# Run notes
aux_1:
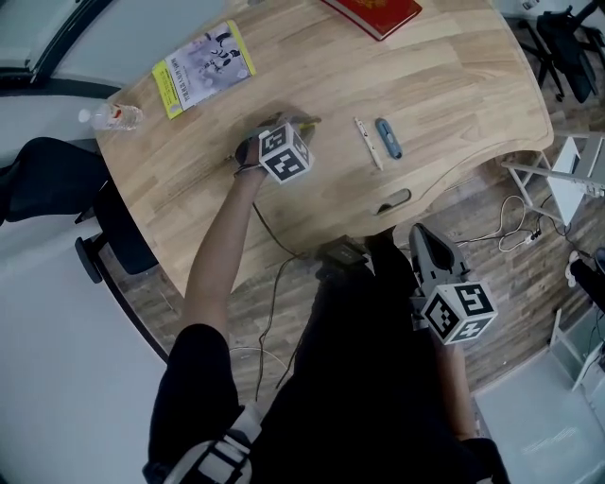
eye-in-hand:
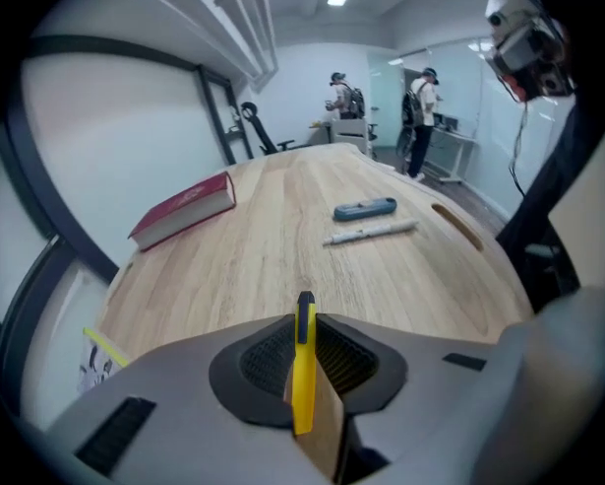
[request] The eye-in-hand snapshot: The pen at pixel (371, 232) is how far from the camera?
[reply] Approximately 0.18m
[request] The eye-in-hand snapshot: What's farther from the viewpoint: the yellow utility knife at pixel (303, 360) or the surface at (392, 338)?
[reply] The yellow utility knife at pixel (303, 360)
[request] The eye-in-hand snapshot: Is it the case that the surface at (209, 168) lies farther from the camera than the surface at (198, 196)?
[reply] Yep
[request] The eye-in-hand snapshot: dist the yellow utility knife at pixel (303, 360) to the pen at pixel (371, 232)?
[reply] Approximately 0.16m
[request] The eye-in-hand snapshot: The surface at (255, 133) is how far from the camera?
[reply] Approximately 2.23m
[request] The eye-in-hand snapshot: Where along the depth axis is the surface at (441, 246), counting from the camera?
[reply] Approximately 0.15m
